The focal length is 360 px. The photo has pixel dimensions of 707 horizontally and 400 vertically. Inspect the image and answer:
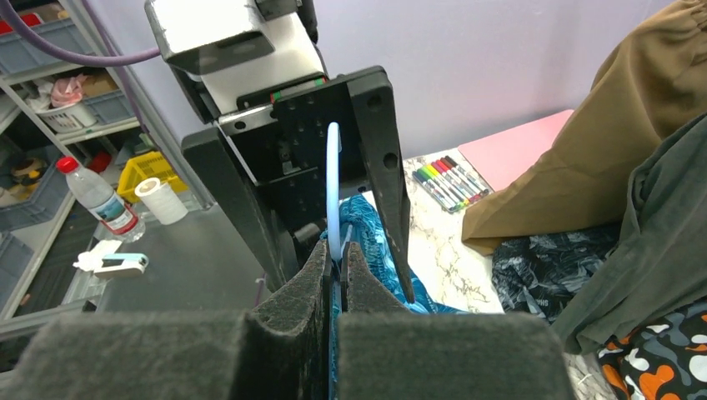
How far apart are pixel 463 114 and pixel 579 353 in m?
0.554

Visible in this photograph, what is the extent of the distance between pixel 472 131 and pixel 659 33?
1.831ft

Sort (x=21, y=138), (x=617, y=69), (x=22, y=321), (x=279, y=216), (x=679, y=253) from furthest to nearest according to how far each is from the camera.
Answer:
1. (x=21, y=138)
2. (x=22, y=321)
3. (x=679, y=253)
4. (x=617, y=69)
5. (x=279, y=216)

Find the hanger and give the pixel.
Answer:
(333, 179)

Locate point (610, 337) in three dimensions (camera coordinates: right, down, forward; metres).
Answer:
(0.327, 0.173, 0.458)

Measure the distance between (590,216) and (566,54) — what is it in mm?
468

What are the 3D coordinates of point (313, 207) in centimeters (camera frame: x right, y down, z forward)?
(-2.7, 0.4, 23.4)

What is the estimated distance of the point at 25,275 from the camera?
1864 millimetres

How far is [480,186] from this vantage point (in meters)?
0.753

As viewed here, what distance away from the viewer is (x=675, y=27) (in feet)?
1.080

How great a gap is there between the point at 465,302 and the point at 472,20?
0.536 m

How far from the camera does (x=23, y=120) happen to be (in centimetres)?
225.0

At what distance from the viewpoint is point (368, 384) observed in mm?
30

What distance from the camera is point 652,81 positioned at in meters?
0.364

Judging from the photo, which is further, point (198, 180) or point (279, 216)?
point (198, 180)

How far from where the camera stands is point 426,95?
80.1 centimetres

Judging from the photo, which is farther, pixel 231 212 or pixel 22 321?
pixel 22 321

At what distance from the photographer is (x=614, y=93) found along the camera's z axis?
363 mm
